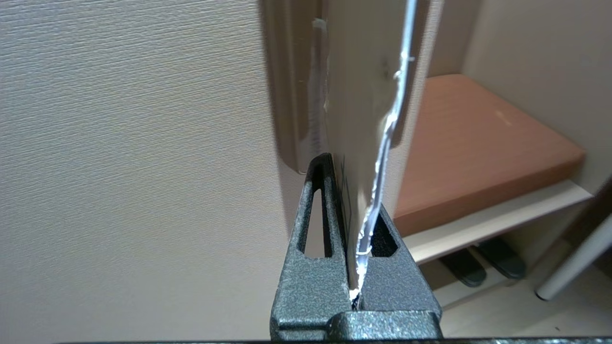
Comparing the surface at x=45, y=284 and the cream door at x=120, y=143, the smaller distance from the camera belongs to the cream door at x=120, y=143.
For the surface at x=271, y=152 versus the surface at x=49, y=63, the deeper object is the surface at x=271, y=152.
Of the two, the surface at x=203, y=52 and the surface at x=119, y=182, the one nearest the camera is the surface at x=203, y=52.
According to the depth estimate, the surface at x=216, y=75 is 15.0 cm from the camera.
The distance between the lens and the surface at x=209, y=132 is 16.7 cm.
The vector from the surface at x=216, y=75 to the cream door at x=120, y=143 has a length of 5.8 cm.
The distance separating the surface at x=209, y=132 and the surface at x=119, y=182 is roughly 5.5 cm.
